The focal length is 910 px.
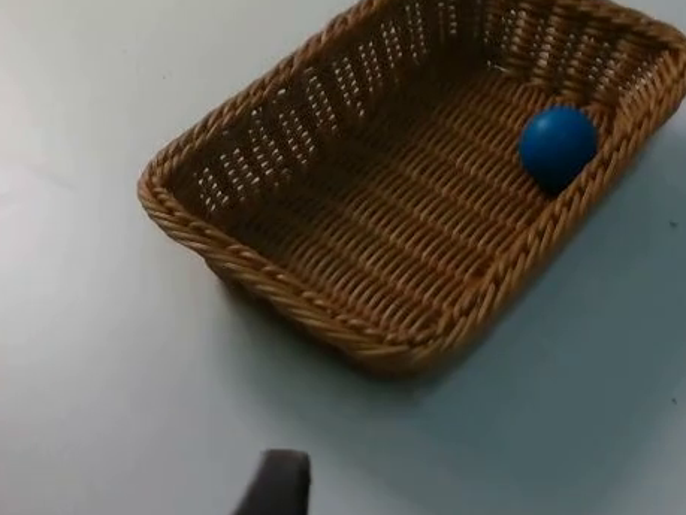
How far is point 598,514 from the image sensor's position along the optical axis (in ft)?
1.34

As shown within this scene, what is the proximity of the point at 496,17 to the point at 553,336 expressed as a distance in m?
0.23

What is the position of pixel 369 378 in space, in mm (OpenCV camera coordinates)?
(13, 61, 454)

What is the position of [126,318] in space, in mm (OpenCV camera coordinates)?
(-115, 33, 480)

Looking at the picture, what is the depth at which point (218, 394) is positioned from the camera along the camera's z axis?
0.45 metres

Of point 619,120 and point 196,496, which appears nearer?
point 196,496

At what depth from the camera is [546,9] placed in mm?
572

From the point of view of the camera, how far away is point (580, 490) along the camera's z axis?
0.41 metres

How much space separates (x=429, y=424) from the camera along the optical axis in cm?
43.7

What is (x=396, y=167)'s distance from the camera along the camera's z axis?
0.55 meters

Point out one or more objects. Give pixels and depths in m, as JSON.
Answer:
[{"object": "basket", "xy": [272, 290], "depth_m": 0.415}, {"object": "ball", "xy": [556, 145], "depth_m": 0.510}]

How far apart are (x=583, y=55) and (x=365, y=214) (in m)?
0.17

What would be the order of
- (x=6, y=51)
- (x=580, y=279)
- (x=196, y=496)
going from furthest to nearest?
(x=6, y=51), (x=580, y=279), (x=196, y=496)

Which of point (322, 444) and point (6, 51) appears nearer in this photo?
point (322, 444)

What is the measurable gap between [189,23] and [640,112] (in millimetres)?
325

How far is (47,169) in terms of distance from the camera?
555mm

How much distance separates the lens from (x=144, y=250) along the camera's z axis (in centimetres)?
51.2

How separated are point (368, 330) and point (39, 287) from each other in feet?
0.66
